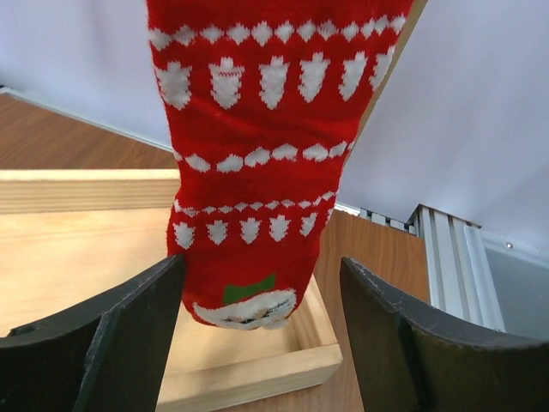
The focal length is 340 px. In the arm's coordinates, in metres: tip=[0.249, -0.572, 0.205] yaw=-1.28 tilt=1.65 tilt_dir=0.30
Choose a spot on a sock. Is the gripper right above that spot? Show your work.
Sock: pixel (268, 83)
Going straight down, the gripper lands at: (261, 263)
Gap right in the image ≈ -0.010 m, after correcting for the viewing angle (in raw pixels, the point is right of the landing spot)
Gap up in the image ≈ 0.009 m
Image right, in the arm's axes = (cos(yaw), sin(yaw)) = (cos(-1.28), sin(-1.28)) = (0.287, -0.958)
Image up, in the arm's axes = (-sin(yaw), cos(yaw)) = (0.958, 0.287)
Move = gap right · image right + gap up · image up = -0.010 · (0.287, -0.958) + 0.009 · (0.958, 0.287) = (0.006, 0.012) m
New position = tip + move = (0.249, -0.572) + (0.006, 0.012) = (0.255, -0.560) m
Distance to move = √(0.006² + 0.012²) = 0.013 m
Lined up (within 0.02 m)? 0.013 < 0.02, so yes
